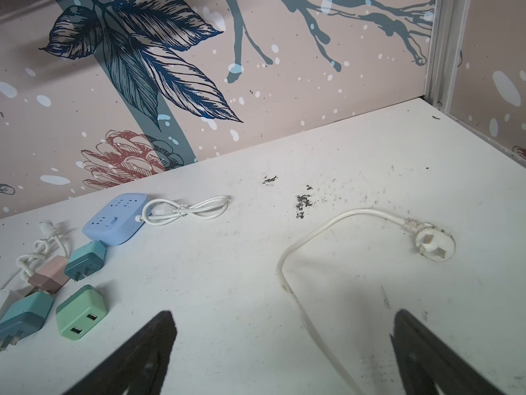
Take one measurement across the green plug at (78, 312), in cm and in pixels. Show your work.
Physical size ≈ 4.8 cm
Edge pixels: (67, 299), (92, 327)
Size in the image = √((92 − 67)² + (327 − 299)²) = 38 px
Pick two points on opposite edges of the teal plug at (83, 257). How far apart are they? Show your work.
Physical size ≈ 4.6 cm
Edge pixels: (78, 248), (92, 272)
Size in the image = √((92 − 78)² + (272 − 248)²) = 28 px
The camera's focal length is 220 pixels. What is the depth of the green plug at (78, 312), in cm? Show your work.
Distance from the camera = focal length × physical size / size in the image = 220 × 4.8 / 38 = 27.8 cm
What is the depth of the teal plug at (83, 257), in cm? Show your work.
Distance from the camera = focal length × physical size / size in the image = 220 × 4.6 / 28 = 36.1 cm
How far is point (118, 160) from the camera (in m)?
0.55
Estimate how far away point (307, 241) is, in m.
0.28
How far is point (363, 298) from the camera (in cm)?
21.9
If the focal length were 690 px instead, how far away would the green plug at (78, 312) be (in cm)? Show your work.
Distance from the camera = focal length × physical size / size in the image = 690 × 4.8 / 38 = 87.2 cm
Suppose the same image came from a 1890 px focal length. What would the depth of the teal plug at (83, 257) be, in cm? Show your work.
Distance from the camera = focal length × physical size / size in the image = 1890 × 4.6 / 28 = 310.5 cm
